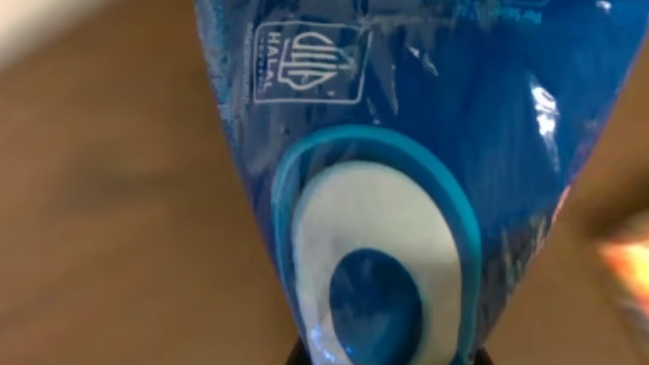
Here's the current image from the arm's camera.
- the surface at <617, 195> camera distance (centimetres): 25.6
- distance from camera to the surface at <550, 306> (centimetres): 24.8
- the surface at <36, 333> depth from viewpoint (centimetres): 24.8
- the surface at <74, 165> observed depth (centimetres): 26.1
- the surface at <76, 31> camera depth (centimetres): 27.4
- depth reading for the surface at <611, 229> (centimetres): 25.3
- direct distance the surface at <36, 333>–the surface at <74, 165> (centimetres): 7.3
